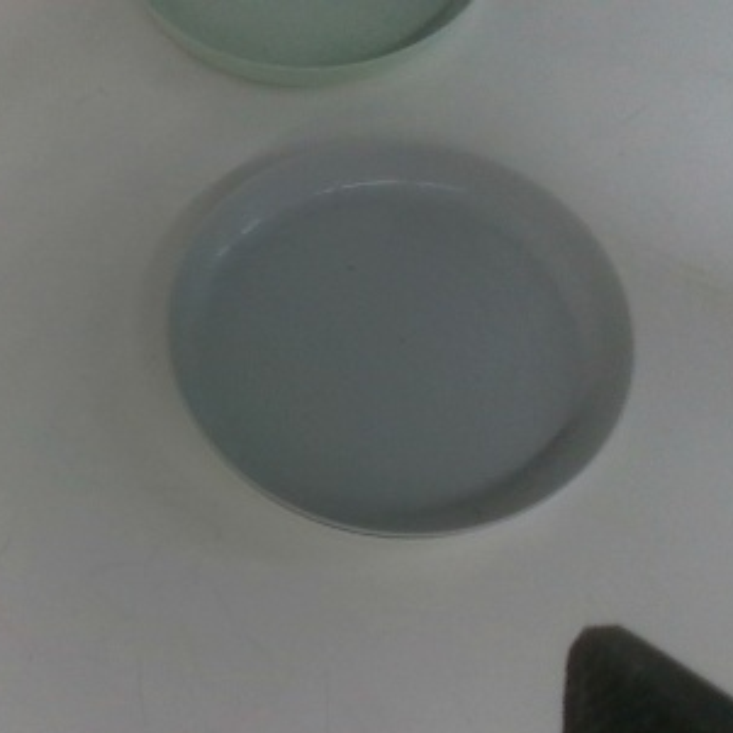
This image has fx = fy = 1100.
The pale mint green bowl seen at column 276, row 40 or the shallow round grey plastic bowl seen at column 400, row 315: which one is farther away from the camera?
The pale mint green bowl sits farther back.
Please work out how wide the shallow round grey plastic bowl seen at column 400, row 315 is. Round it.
I'd estimate 18 centimeters.
